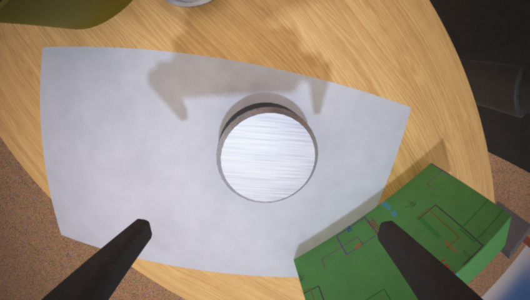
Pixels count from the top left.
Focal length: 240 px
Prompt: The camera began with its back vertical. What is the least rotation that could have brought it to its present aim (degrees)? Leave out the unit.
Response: 70

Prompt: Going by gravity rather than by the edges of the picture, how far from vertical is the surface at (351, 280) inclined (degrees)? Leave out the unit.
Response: 0

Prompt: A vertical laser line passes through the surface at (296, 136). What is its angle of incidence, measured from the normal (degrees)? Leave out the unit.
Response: 0

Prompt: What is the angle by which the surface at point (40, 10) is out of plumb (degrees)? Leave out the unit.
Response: 0

